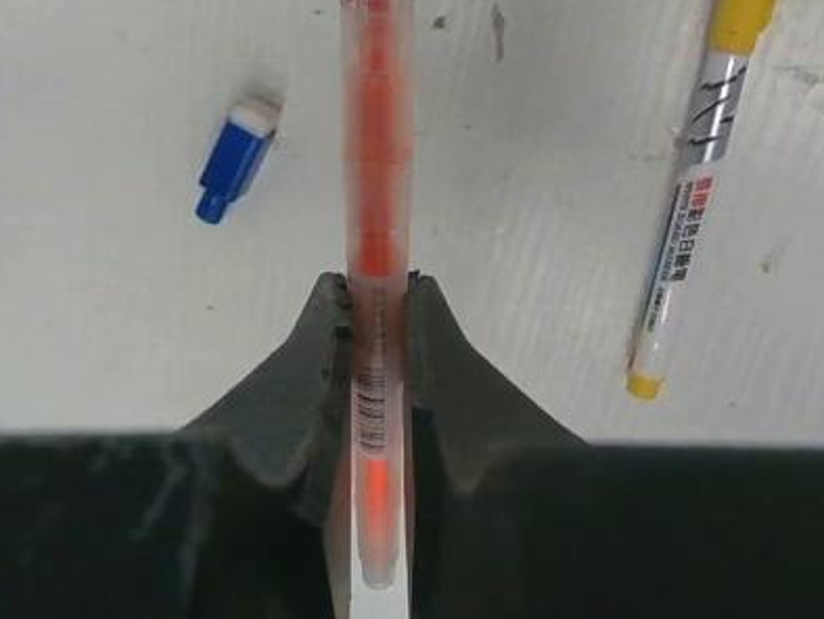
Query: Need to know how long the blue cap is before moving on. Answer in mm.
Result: Approx. 43 mm
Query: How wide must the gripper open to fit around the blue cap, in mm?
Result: Approx. 15 mm
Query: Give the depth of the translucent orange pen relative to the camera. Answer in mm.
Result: Approx. 109 mm
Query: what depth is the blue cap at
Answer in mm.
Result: Approx. 237 mm
